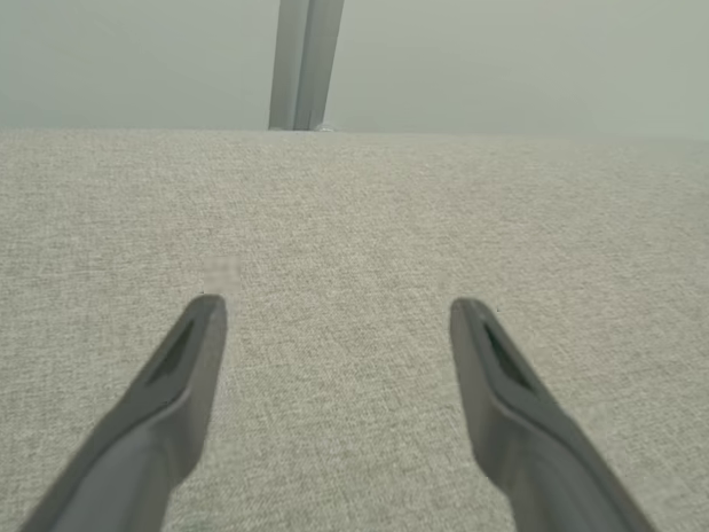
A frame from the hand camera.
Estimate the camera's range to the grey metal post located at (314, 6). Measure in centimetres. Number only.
60.6

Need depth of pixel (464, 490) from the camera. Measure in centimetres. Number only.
16.0

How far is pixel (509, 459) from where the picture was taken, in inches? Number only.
3.1

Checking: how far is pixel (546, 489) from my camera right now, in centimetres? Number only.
7.0

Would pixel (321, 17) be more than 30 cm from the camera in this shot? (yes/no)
Yes

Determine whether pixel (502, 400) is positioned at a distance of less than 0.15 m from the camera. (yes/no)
Yes

